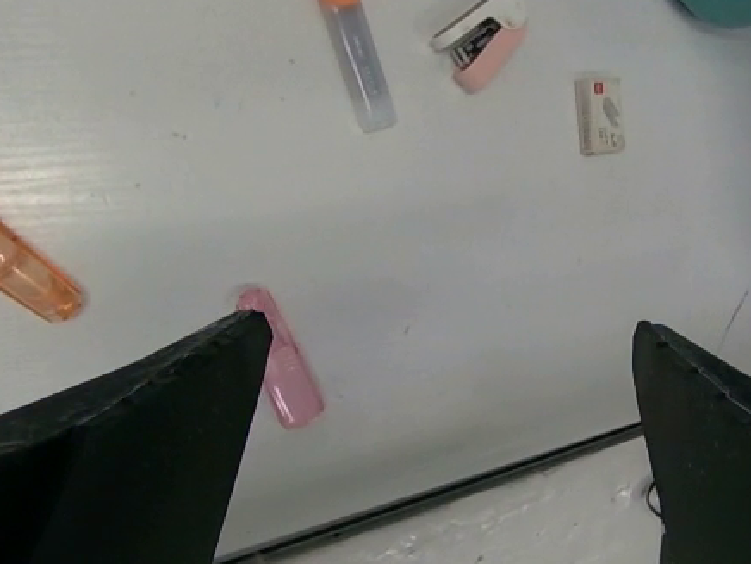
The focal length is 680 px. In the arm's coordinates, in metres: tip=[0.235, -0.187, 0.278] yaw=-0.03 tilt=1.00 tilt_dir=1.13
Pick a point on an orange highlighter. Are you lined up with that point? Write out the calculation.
Orange highlighter: at (0, 250)
Spot straight below the gripper: (215, 284)
Error right in the picture ≈ -0.100 m
Error up in the picture ≈ 0.018 m
Picture right, in the arm's axes = (cos(yaw), sin(yaw)) = (cos(-0.03), sin(-0.03)) = (1.000, -0.030)
Picture up, in the arm's axes = (-sin(yaw), cos(yaw)) = (0.030, 1.000)
Move = error right · picture right + error up · picture up = -0.100 · (1.000, -0.030) + 0.018 · (0.030, 1.000) = (-0.099, 0.021) m
Goal = tip + move = (0.235, -0.187) + (-0.099, 0.021) = (0.136, -0.166) m
Distance to move = √((-0.099)² + 0.021²) = 0.101 m
Lined up (within 0.02 m)? 0.101 ≥ 0.02, so no
